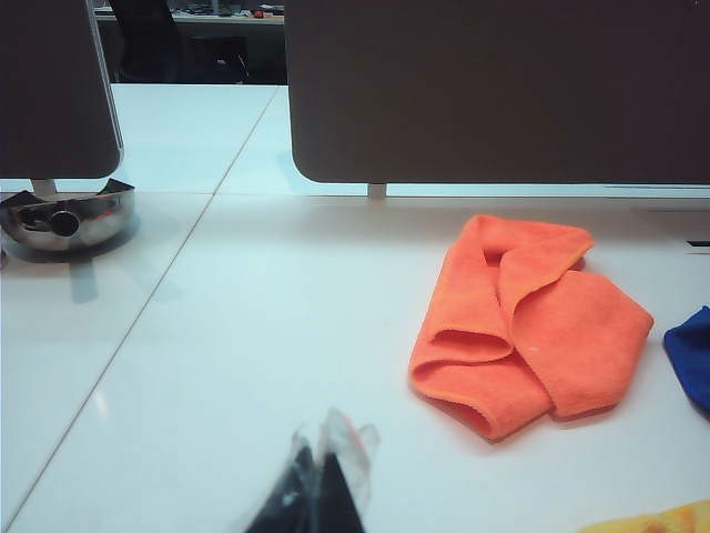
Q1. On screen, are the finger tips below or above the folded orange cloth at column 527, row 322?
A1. below

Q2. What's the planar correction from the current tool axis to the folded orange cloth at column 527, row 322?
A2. right 12.7 centimetres and down 13.6 centimetres

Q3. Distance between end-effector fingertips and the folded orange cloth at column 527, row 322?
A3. 30.6 centimetres

